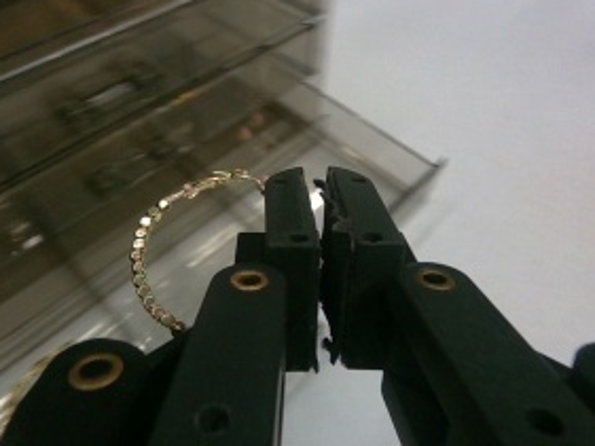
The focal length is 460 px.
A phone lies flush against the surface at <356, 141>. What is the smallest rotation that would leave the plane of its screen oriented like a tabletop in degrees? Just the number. 0
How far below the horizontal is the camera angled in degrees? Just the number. 54
